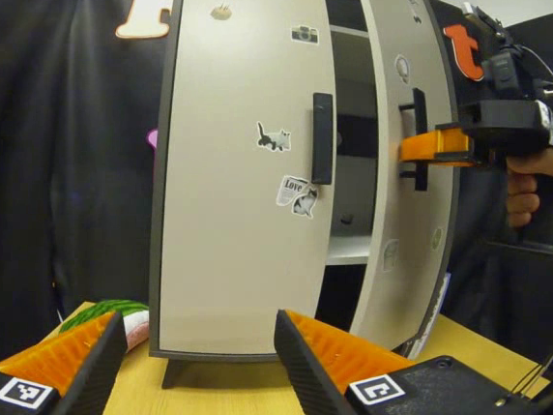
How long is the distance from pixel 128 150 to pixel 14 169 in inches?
12.73

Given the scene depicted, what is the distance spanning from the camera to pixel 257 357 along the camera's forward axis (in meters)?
0.49

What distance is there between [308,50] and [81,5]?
0.84 m

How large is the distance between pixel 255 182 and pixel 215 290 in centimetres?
19.5

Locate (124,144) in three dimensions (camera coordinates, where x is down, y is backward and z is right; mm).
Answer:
(-195, -755, -413)

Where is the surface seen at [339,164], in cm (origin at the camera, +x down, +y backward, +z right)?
(-11.6, -76.0, 16.2)

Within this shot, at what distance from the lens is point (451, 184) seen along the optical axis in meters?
0.51

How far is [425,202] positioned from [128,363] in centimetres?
64.9

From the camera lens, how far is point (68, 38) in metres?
0.65

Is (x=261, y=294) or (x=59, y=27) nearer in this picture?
(x=261, y=294)

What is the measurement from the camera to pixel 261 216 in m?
0.45

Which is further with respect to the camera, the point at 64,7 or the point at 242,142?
the point at 64,7

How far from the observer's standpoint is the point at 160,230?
416mm

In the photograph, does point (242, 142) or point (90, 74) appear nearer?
point (242, 142)

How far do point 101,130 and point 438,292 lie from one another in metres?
0.94

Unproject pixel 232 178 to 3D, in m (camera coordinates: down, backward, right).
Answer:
(-0.046, -0.427, -0.061)

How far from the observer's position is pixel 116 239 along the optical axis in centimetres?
79.1

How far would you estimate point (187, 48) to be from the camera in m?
0.39

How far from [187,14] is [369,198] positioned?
2.113ft

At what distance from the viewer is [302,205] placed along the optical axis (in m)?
0.46

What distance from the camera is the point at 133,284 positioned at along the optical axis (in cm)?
82.5
